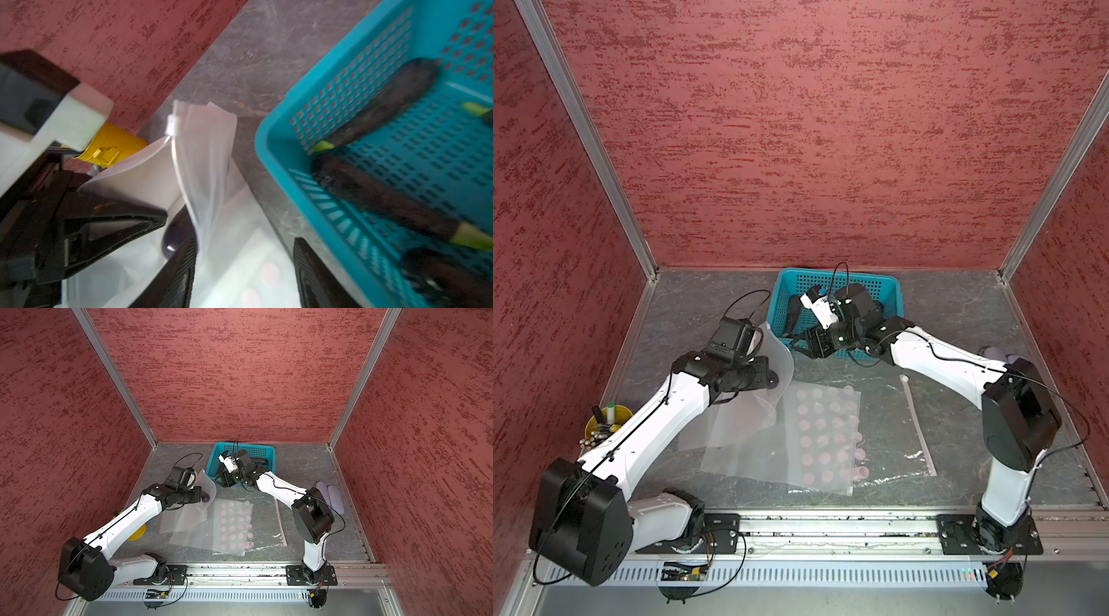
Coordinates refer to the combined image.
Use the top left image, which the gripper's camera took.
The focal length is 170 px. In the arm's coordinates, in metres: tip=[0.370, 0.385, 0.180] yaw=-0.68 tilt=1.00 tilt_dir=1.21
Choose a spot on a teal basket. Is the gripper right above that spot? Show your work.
Teal basket: pixel (275, 159)
Spot straight below the gripper: (298, 246)
Error right in the image ≈ 0.007 m (measured parallel to the ground, though from here the point appears left of the landing spot)
Error up in the image ≈ 0.071 m
Image right, in the arm's axes = (cos(yaw), sin(yaw)) = (cos(-0.68), sin(-0.68)) = (0.778, -0.629)
Image up, in the arm's axes = (-sin(yaw), cos(yaw)) = (0.629, 0.778)
Move = error right · image right + error up · image up = 0.007 · (0.778, -0.629) + 0.071 · (0.629, 0.778) = (0.050, 0.051) m
Goal = tip + move = (0.370, 0.385) + (0.050, 0.051) = (0.420, 0.436) m
Distance to move = √(0.050² + 0.051²) = 0.071 m
Lined up (within 0.02 m)? 0.071 ≥ 0.02, so no
